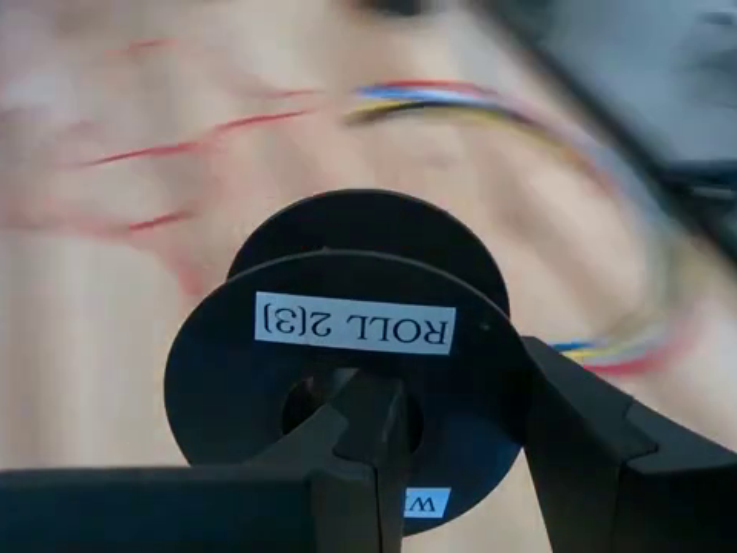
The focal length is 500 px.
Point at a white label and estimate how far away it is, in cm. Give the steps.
Position in the image: (298, 320)
Edges: (254, 316), (453, 332)
Size in the image = sqrt((453 - 254)**2 + (332 - 316)**2) = 200 px
Actual size ~ 3.5 cm
Depth = focal length * actual size / size in the image = 500 * 3.5 / 200 = 8.8 cm
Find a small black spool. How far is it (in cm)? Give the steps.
Position in the image: (234, 375)
Edges: (205, 299), (520, 402)
Size in the image = sqrt((520 - 205)**2 + (402 - 299)**2) = 331 px
Actual size ~ 6.0 cm
Depth = focal length * actual size / size in the image = 500 * 6.0 / 331 = 9.1 cm
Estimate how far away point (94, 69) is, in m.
0.373
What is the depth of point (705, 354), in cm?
30.7
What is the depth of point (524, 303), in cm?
30.7
